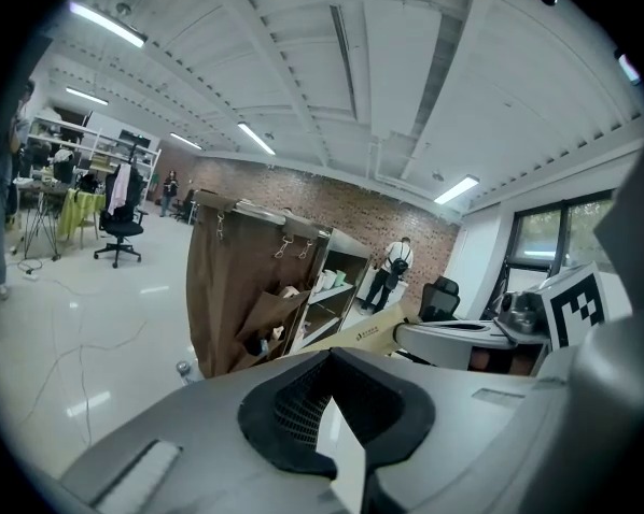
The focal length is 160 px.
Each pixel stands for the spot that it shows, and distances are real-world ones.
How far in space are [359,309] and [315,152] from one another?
10.993ft

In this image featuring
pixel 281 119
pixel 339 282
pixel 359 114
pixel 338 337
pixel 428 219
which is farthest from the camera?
pixel 428 219

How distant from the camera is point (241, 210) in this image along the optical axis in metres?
0.30

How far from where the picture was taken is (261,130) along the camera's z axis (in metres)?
2.94

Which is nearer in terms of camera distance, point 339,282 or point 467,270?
point 339,282

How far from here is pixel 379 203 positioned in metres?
3.33

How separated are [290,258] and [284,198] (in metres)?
3.59

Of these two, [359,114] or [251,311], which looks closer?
[251,311]

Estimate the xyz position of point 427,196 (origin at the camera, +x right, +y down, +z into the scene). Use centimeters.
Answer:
(216.7, -127.5, 292.7)

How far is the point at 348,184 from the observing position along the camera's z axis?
134.48 inches

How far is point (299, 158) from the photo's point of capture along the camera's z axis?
3.55m

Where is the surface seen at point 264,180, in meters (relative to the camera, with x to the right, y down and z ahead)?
(-1.444, -1.946, 3.766)

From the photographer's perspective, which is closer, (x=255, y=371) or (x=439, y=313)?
(x=255, y=371)

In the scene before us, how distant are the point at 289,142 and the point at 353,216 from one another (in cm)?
216.8

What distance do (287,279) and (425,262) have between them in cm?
366.3

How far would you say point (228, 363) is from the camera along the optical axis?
15.41 inches

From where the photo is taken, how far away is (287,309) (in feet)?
1.62

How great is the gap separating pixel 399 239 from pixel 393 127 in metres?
2.28

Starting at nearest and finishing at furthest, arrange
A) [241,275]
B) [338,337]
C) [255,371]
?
[255,371], [338,337], [241,275]

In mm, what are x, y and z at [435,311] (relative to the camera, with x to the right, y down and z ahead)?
(1363, 646, 1658)

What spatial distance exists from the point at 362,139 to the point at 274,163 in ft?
7.71

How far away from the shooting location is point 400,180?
9.686ft

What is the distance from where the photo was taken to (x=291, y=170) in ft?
11.98
